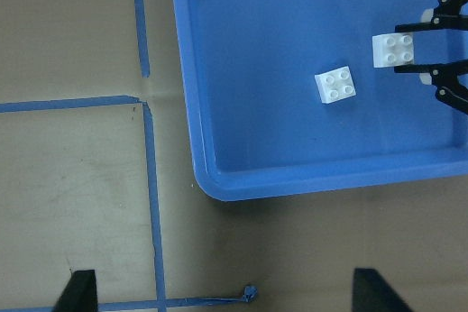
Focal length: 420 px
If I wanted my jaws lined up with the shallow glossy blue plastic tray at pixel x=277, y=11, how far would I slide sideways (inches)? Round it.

right 3 inches

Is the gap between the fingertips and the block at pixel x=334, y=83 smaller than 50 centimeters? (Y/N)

Y

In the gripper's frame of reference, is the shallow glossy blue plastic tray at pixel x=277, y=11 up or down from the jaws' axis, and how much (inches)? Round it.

up 6 inches

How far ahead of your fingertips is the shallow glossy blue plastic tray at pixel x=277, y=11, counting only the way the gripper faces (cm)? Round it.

32 centimeters

